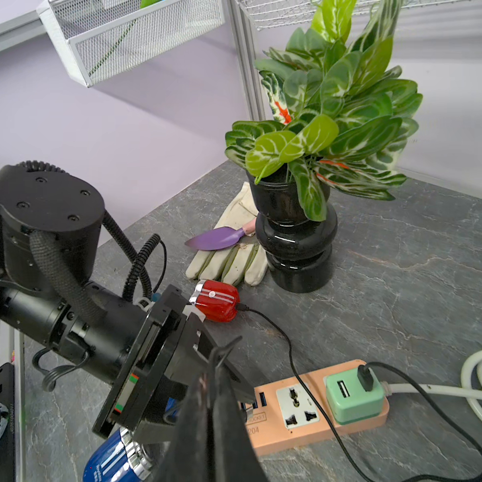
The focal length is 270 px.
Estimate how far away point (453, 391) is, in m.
0.25
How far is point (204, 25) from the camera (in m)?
0.47
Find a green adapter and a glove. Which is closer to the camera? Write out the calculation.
Green adapter: pixel (355, 404), depth ≈ 21.8 cm
Glove: pixel (237, 263), depth ≈ 45.1 cm
Depths: 21.8 < 45.1
Answer: green adapter
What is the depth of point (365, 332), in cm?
32.4
